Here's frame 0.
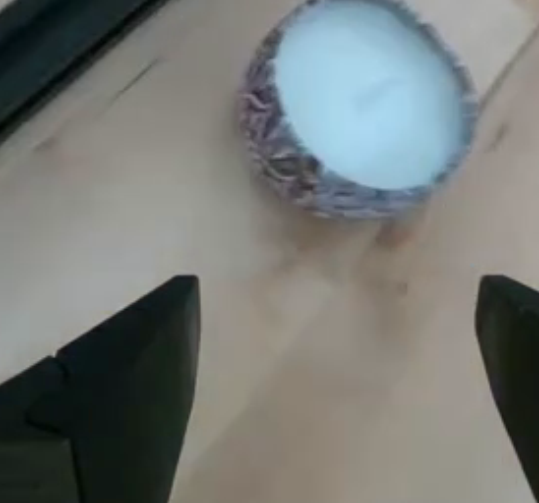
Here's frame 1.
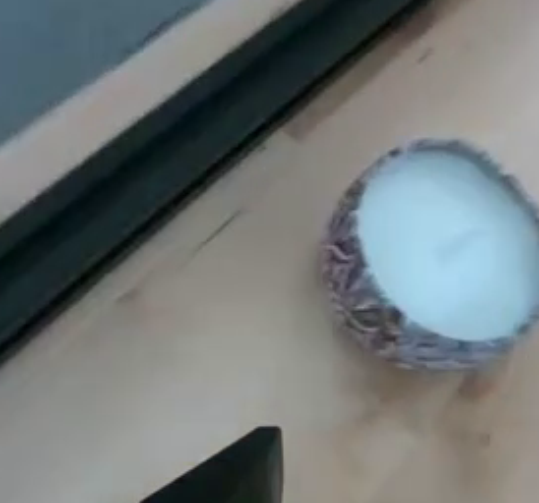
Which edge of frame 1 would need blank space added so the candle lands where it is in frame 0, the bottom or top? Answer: Bottom
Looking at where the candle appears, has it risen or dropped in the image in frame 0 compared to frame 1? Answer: Risen
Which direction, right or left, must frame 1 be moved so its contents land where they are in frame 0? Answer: Left
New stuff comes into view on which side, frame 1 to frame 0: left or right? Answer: Right
